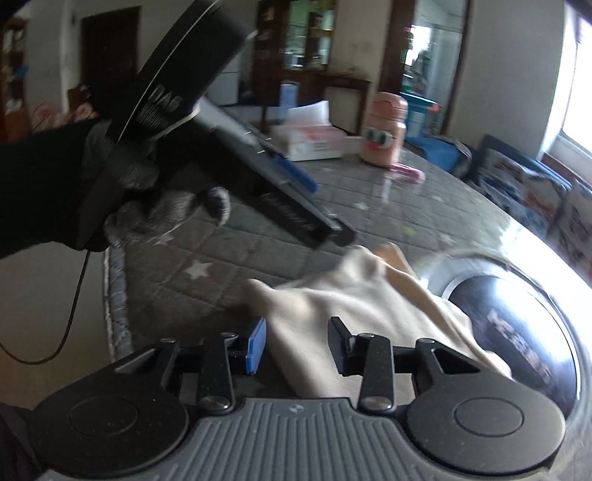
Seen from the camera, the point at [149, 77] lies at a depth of 0.092 m.
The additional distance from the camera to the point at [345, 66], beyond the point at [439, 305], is 2.298 m.
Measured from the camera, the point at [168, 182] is 0.130 m away.
